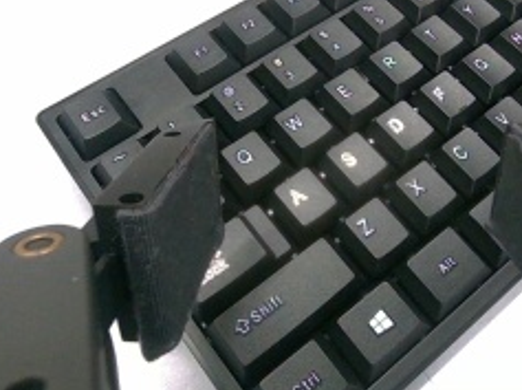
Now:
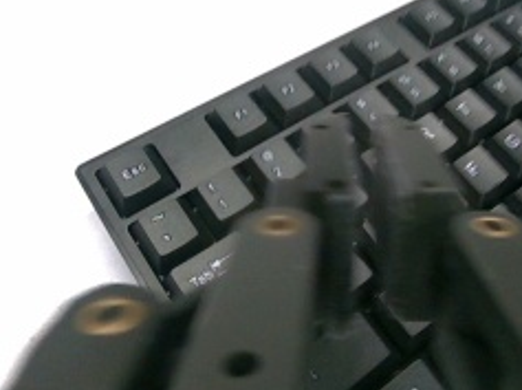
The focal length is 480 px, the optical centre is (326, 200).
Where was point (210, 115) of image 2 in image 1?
[169, 55]
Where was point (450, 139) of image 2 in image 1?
[415, 66]
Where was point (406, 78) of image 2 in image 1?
[370, 7]
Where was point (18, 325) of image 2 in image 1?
out of view
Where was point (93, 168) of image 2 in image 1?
[54, 114]
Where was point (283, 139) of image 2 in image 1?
[244, 75]
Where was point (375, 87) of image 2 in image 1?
[339, 18]
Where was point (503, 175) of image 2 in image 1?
[471, 98]
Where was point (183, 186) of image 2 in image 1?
[146, 126]
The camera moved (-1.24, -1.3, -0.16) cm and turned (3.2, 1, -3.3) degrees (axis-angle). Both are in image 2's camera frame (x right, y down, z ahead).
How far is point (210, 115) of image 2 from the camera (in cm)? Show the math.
In image 1: (169, 55)
Lens distortion: small
Corrected for the turn = (169, 55) rotated by (-3.2, -1, 3.3) degrees = (170, 74)
Disparity in y = 74 - 115 = -41 px
Pixels from centre = 74 - 200 = -126 px
Depth = (focal length * move down - pixels from centre * move ahead) / disparity = (480 * (-1.3) - (-126) * (-0.16)) / (-41) = (-624 - 20.16) / (-41) = -644.16 / (-41) = 15.7 cm
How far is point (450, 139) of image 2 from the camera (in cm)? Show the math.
In image 1: (415, 66)
Lens distortion: small
Corrected for the turn = (415, 66) rotated by (-3.2, -1, 3.3) degrees = (412, 100)
Disparity in y = 100 - 139 = -39 px
Pixels from centre = 100 - 200 = -100 px
Depth = (focal length * move down - pixels from centre * move ahead) / disparity = (480 * (-1.3) - (-100) * (-0.16)) / (-39) = (-624 - 16) / (-39) = -640 / (-39) = 16.4 cm
